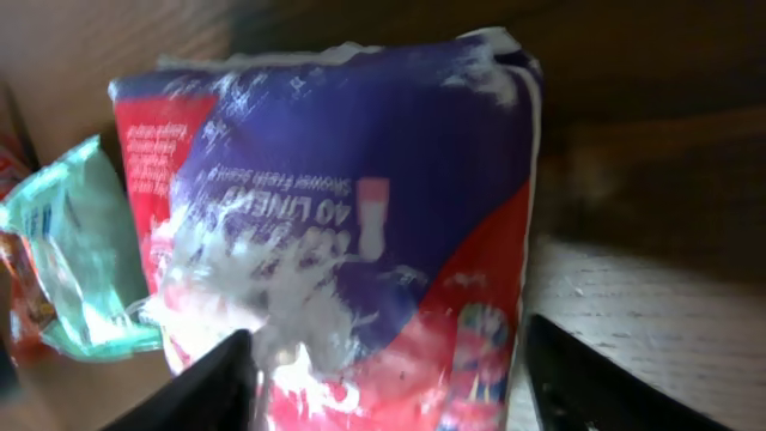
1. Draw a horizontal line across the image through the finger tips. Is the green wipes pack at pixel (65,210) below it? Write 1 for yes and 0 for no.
0
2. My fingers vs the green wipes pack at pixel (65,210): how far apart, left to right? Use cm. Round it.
17 centimetres to the left
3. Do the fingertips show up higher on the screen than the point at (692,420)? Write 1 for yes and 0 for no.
1
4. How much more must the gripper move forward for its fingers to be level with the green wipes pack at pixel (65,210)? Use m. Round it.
approximately 0.11 metres
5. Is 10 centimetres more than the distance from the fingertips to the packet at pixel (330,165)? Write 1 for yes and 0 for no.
1
